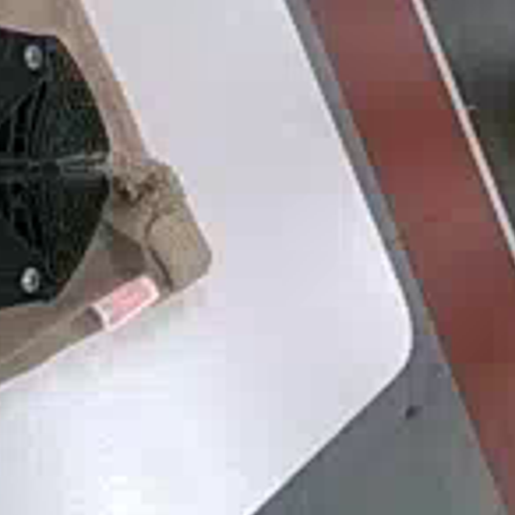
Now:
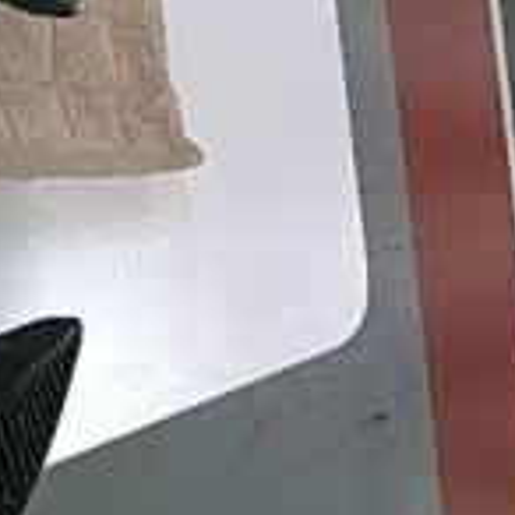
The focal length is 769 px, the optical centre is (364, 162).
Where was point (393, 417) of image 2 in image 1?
[427, 407]
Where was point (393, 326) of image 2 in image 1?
hidden
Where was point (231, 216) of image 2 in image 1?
[282, 283]
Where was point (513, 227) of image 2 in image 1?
[486, 194]
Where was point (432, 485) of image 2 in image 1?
[477, 459]
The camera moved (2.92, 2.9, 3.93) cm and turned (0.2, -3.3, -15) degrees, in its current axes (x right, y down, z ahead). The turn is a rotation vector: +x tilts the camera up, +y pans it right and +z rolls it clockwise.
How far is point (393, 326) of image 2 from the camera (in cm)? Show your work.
In image 1: hidden, so can't triangulate
Depth by eye ≈ 205.4 cm
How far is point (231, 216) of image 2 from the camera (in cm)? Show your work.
In image 1: (282, 283)
Lens distortion: small
Corrected for the turn = (282, 283) rotated by (-0.2, 3.3, 15) degrees = (297, 266)
Parallax in x = 297 − 231 = 66 px
Pixels from centre = 297 − 364 = -67 px
Depth = (focal length × move right − pixels from centre × move ahead) ÷ parallax = (769 × 2.92 − (-67) × 3.93) ÷ 66 = (2245.48 − (-263.31)) ÷ 66 = 2508.79 ÷ 66 = 38.0 cm
